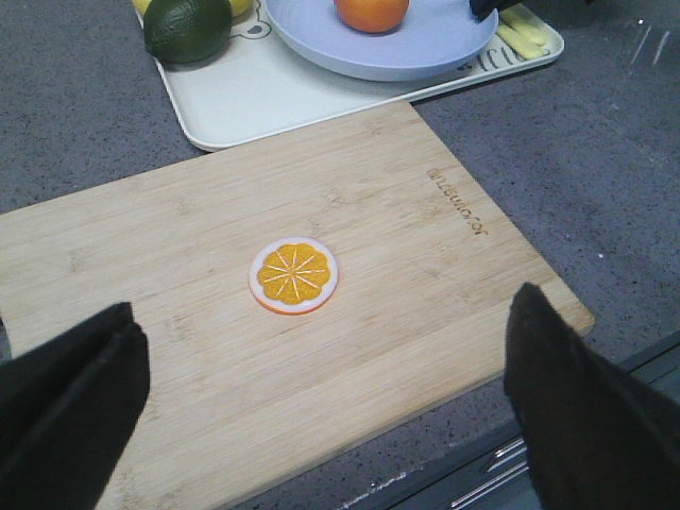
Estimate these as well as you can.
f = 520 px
[INFO] which nearer the plate vs the orange at pixel x=293, y=271: the orange
[INFO] the orange at pixel x=293, y=271 width, estimated: 6 cm
[INFO] camera range to the tray at pixel x=258, y=90: 48 cm
[INFO] Euclidean distance the wooden cutting board at pixel x=260, y=392 to the tray at pixel x=258, y=90: 29 cm
